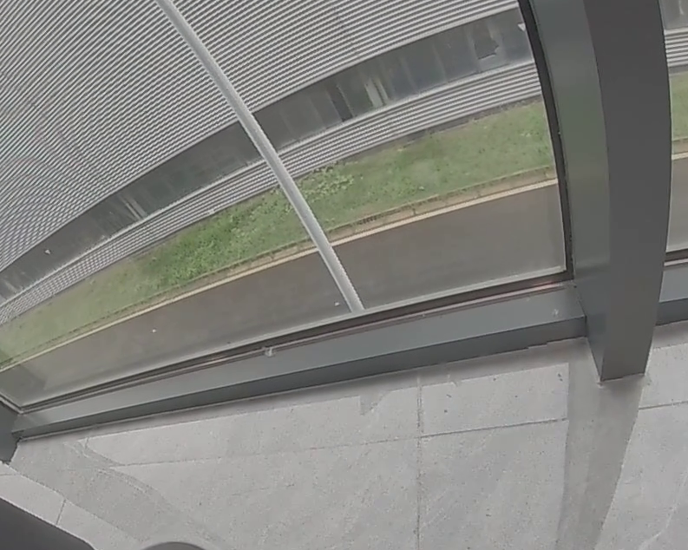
Estimate depth: the spot at (x=573, y=423). 0.582 m
Straight-line distance, the spot at (x=311, y=71) to the spot at (x=87, y=201)? 0.378 m
farther from camera: the spot at (x=183, y=88) than the spot at (x=463, y=377)? No
quick q: the spot at (x=25, y=491) farther from cam than the spot at (x=528, y=252)? Yes
What's the range from the camera to the spot at (x=87, y=201)? 0.633 m
Give an estimate of the distance between the spot at (x=183, y=88) and the spot at (x=25, y=491). 1.045 m
does the spot at (x=311, y=71) exceed 0.35 m in distance from the camera Yes
Find the distance between the spot at (x=528, y=252) and the spot at (x=573, y=423). 0.245 m
